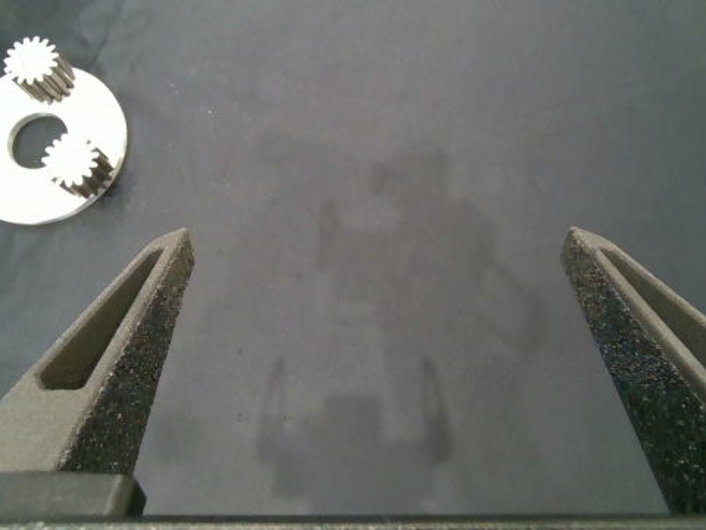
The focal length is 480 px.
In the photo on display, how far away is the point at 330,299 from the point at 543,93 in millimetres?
244

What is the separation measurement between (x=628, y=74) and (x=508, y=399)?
286mm

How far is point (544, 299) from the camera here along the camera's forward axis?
1.173ft

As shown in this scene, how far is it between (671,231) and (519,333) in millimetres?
144

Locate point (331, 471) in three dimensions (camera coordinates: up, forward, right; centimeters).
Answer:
(-14.2, 32.7, -1.5)

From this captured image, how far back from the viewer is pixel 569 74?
401 mm

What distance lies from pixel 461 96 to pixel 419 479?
29.5cm

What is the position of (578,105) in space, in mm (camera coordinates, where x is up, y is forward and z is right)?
(130, 395, 183)

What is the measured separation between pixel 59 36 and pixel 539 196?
424 mm

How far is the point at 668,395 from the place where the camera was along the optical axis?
8.7 cm

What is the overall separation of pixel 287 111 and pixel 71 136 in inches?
6.45

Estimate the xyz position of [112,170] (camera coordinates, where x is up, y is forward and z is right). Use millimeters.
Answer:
(73, 361, -186)

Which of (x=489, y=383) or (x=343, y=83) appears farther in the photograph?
(x=343, y=83)

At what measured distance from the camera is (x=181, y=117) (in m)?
0.384

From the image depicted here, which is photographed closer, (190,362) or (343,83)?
(190,362)

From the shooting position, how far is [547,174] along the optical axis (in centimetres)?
38.0

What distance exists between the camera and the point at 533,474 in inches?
12.98

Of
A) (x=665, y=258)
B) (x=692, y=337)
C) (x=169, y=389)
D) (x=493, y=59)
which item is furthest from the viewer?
(x=493, y=59)

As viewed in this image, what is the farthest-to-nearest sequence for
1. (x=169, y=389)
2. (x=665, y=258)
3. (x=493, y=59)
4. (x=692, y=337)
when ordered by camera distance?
(x=493, y=59) > (x=665, y=258) > (x=169, y=389) > (x=692, y=337)

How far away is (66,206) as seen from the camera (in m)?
0.358

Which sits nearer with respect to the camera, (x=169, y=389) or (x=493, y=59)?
(x=169, y=389)

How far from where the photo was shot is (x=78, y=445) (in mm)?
69

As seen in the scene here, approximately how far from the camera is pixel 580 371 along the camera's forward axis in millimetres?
347
